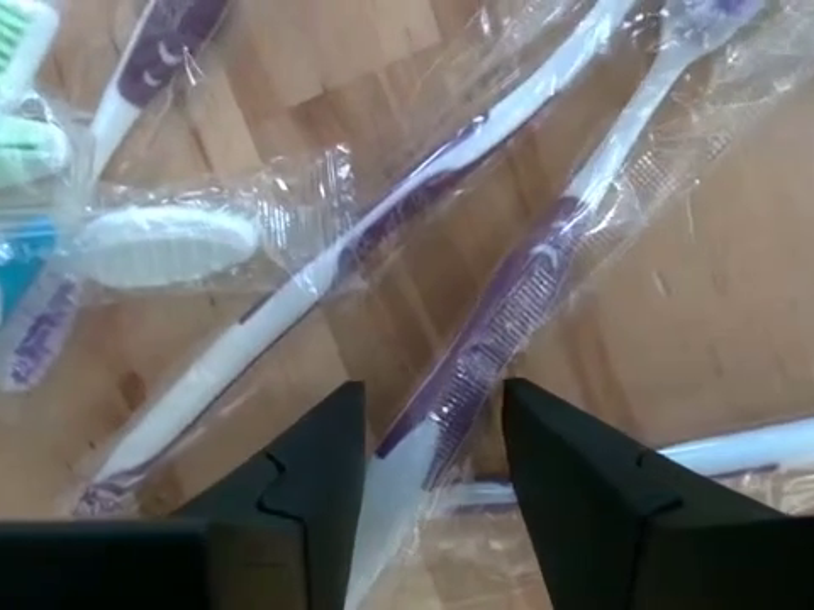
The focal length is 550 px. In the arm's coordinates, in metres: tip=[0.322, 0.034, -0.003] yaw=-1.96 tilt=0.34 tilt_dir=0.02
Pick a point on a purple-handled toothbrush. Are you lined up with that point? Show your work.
Purple-handled toothbrush: at (178, 27)
Where the gripper would land: (443, 398)
Offset right in the picture: about -0.050 m
Offset up in the picture: about 0.071 m
Picture right, in the arm's axes = (cos(yaw), sin(yaw)) = (cos(-1.96), sin(-1.96)) = (-0.379, -0.925)
Picture up, in the arm's axes = (-sin(yaw), cos(yaw)) = (0.925, -0.379)
Move = offset right * picture right + offset up * picture up = -0.050 * (-0.379, -0.925) + 0.071 * (0.925, -0.379) = (0.085, 0.019) m
Goal = tip + move = (0.322, 0.034) + (0.085, 0.019) = (0.407, 0.053) m
Distance to move = sqrt(0.085^2 + 0.019^2) = 0.087 m
Lined up (within 0.02 m)? 0.087 >= 0.02, so no
